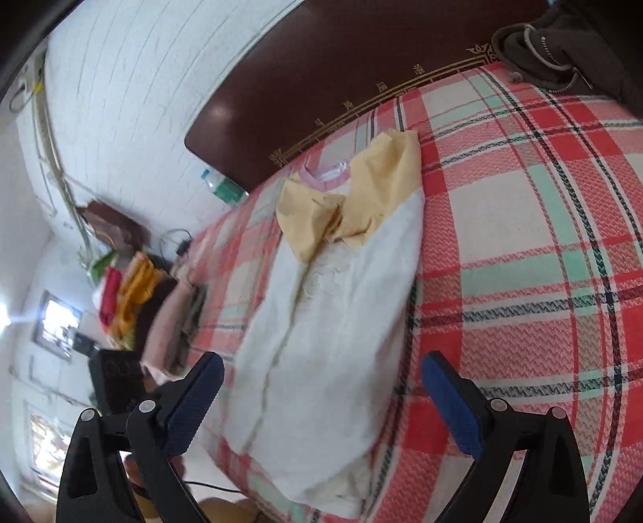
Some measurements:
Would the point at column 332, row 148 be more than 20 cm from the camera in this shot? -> yes
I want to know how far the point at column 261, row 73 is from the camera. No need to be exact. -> 32 cm
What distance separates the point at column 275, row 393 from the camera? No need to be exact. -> 24 cm
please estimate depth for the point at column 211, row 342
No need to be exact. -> 40 cm
